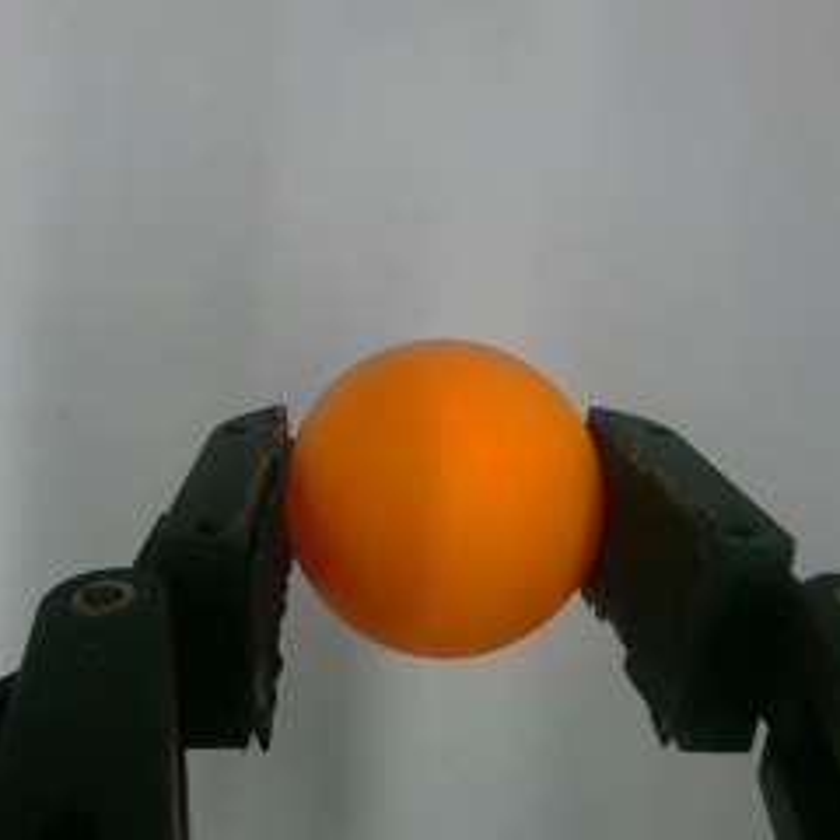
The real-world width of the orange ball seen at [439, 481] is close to 3 centimeters.
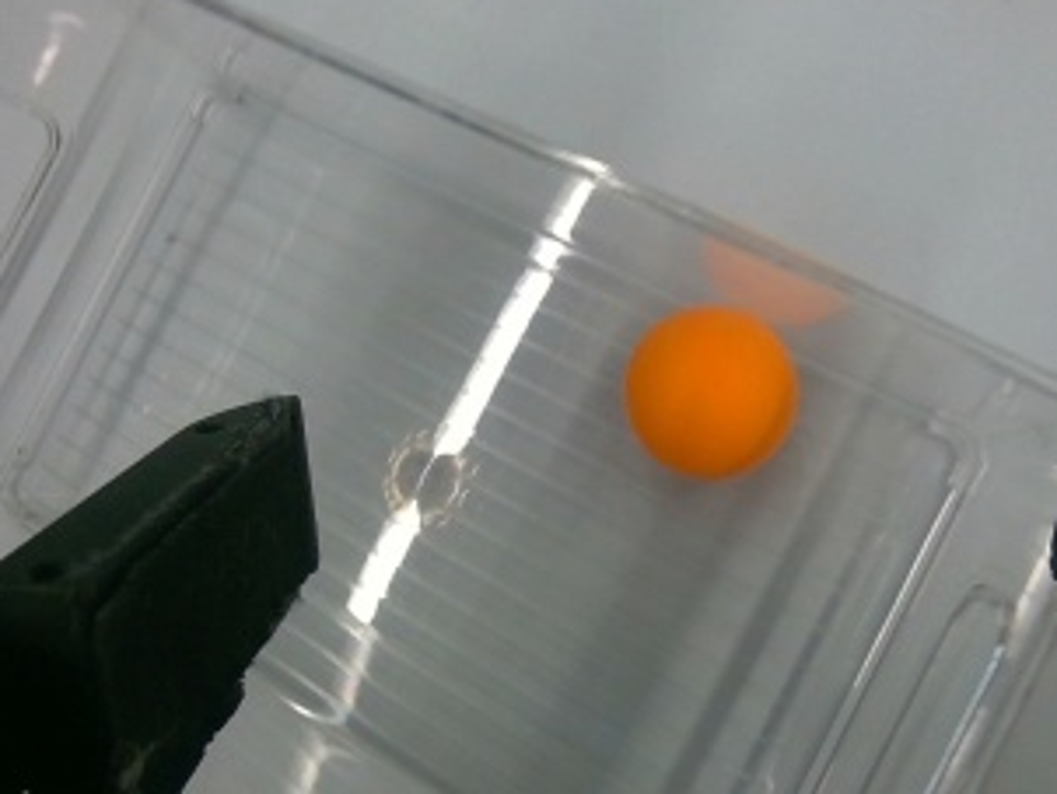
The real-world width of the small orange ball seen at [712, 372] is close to 4 centimeters.
